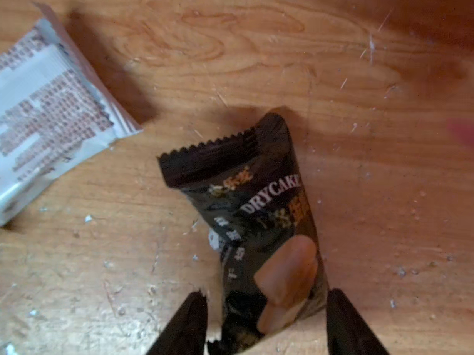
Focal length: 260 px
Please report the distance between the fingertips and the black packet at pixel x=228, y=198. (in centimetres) 4.0
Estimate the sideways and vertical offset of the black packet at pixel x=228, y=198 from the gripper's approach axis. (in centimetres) 1.4 to the left, 3.6 up
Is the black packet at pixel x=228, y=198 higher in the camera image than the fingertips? yes
